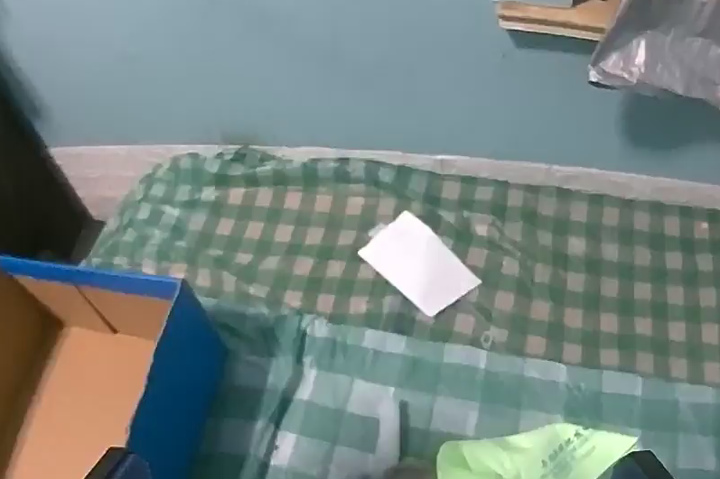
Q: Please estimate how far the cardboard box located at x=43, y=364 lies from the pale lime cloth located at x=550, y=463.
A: 0.48 m
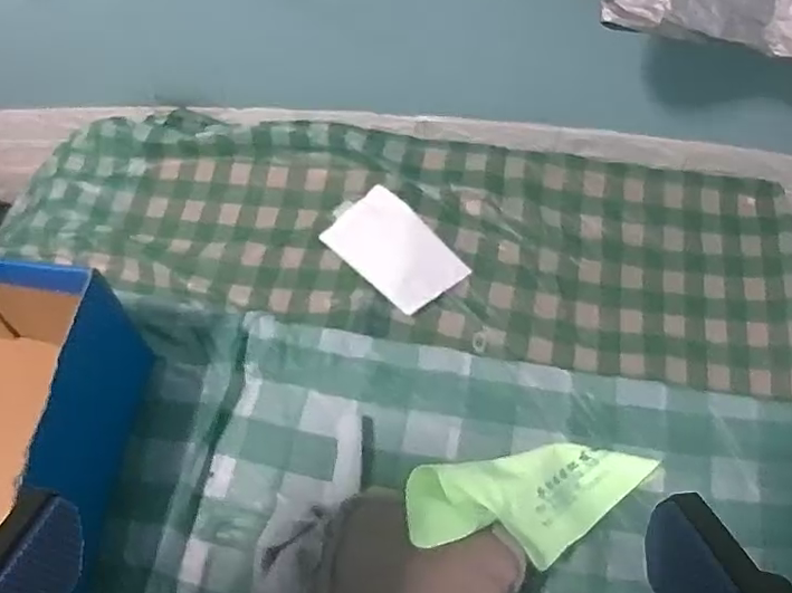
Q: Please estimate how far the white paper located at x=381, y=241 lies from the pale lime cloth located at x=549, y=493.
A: 0.58 m
